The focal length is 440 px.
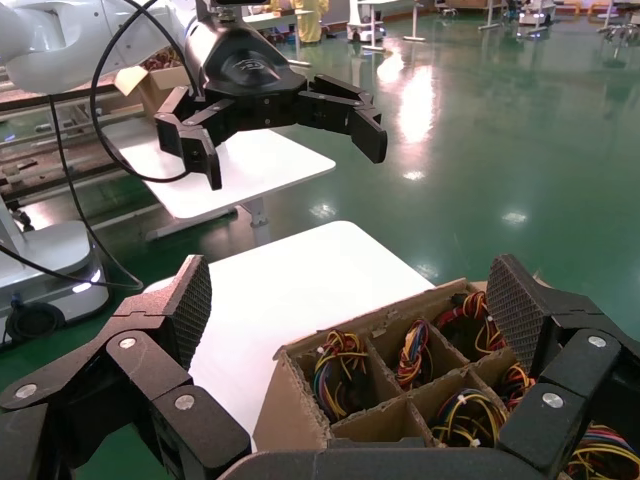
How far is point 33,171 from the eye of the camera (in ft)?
6.876

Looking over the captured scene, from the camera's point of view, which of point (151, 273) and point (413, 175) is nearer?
point (151, 273)

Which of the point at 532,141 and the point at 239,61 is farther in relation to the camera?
the point at 532,141

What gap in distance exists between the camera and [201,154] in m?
0.250

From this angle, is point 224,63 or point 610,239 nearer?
point 224,63

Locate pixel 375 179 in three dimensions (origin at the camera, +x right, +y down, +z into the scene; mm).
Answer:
(328, -358, 2592)

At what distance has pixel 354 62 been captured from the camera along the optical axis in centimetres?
481.2

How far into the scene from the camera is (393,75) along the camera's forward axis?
4363 millimetres

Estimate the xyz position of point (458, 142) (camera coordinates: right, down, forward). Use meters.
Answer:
(0.932, -0.657, 2.943)

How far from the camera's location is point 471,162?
268.6 centimetres

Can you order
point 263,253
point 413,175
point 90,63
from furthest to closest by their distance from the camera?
point 413,175
point 263,253
point 90,63

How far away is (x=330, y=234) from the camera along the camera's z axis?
1127 millimetres

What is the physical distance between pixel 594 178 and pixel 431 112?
4.539ft

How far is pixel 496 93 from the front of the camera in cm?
375.8

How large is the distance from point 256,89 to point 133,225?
221.0 centimetres

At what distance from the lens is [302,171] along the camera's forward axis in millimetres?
1295

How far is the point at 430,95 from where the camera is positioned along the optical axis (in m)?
3.797

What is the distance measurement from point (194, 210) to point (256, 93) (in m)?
1.007

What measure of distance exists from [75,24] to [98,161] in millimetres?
1869

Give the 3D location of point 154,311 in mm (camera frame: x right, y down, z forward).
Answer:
(-44, 19, 116)

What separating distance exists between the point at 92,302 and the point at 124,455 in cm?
67.4

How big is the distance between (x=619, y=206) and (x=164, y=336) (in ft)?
8.507

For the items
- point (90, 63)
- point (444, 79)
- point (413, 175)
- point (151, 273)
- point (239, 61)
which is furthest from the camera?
point (444, 79)
